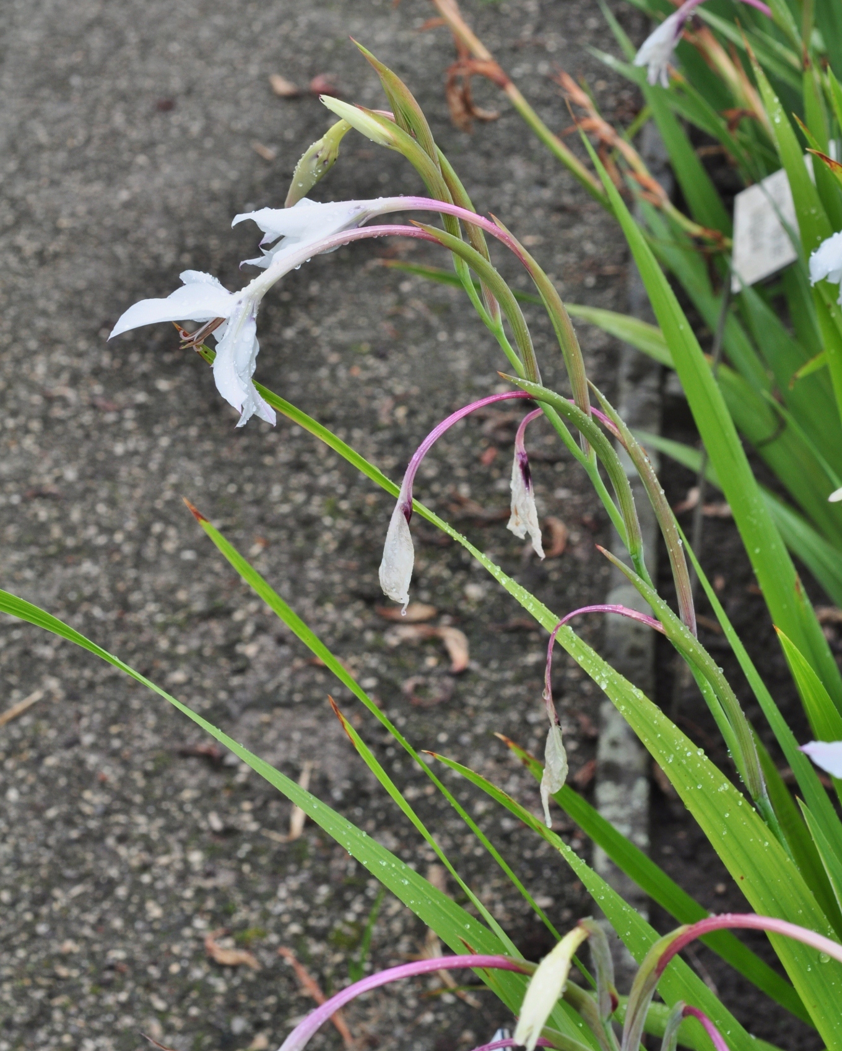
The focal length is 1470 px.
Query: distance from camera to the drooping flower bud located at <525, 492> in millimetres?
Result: 542 mm
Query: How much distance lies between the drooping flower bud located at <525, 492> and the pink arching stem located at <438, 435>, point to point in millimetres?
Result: 59 mm
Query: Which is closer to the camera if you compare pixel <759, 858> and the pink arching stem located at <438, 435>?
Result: the pink arching stem located at <438, 435>
